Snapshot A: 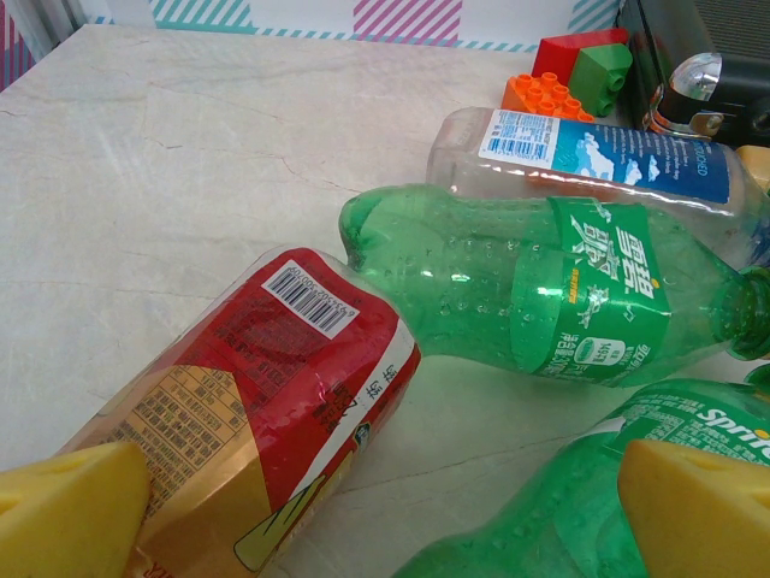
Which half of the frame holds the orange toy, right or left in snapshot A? right
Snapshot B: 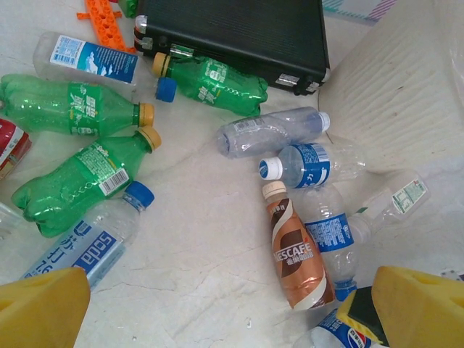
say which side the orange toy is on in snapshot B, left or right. left
